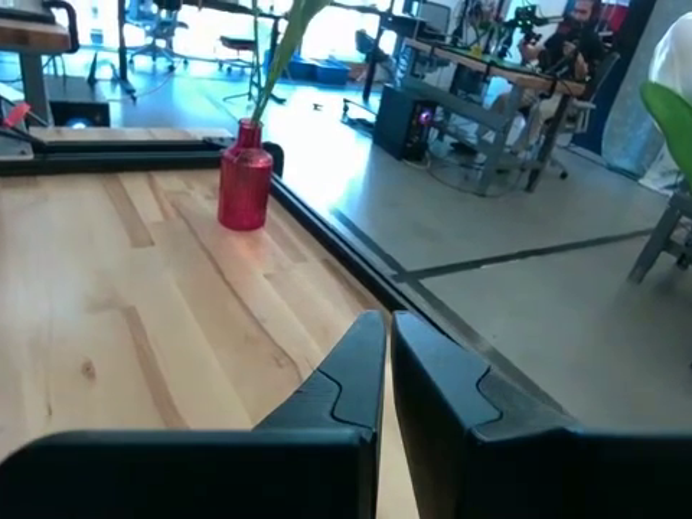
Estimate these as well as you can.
From the camera's viewpoint, the farther of the point at column 531, row 229 and the point at column 41, row 335 is the point at column 531, row 229.
The z-distance from the camera to the point at column 684, row 224 is 2.5 meters.
In this photo, of the point at column 564, row 180 and the point at column 304, row 64, the one closer to the camera is the point at column 564, row 180.
Of the point at column 25, row 404 and the point at column 673, row 332, nearest the camera position is the point at column 25, row 404.
The segment joining the point at column 684, row 224 and the point at column 564, row 180 has a length of 1.5 meters.
The direct distance between the point at column 41, row 335 and the point at column 304, row 64 works out to 5.1 meters.
